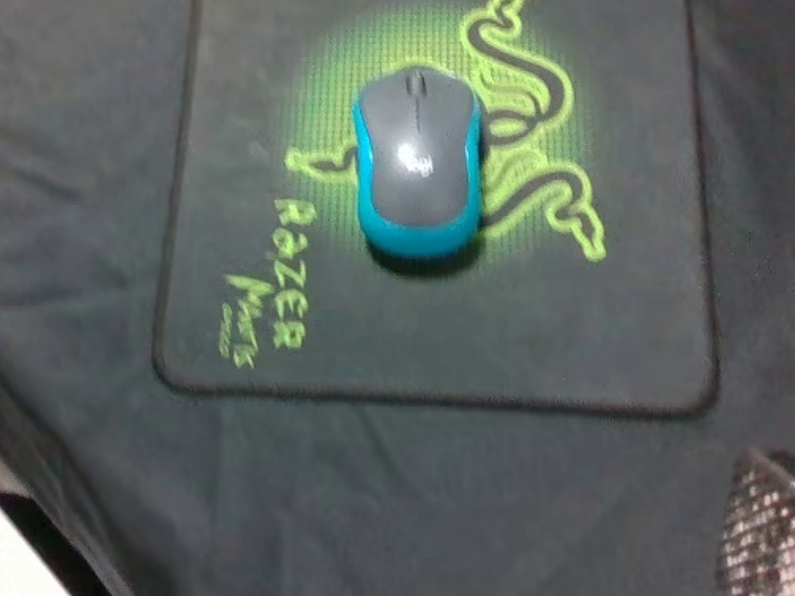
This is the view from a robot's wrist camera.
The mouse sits 32.4 cm from the gripper's fingertips.
